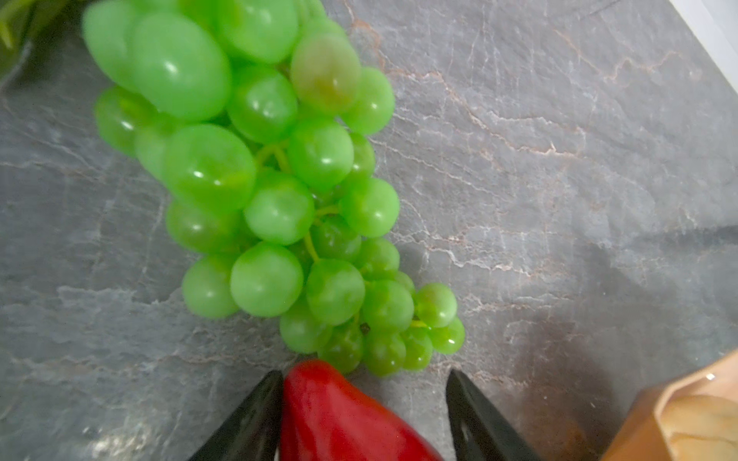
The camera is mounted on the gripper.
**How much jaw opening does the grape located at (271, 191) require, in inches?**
I'd estimate 0.6 in.

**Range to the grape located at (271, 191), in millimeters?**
Close to 64 mm.

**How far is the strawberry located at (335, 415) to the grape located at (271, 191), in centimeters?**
5.7 cm

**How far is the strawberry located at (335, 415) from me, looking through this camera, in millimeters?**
Its depth is about 68 mm.

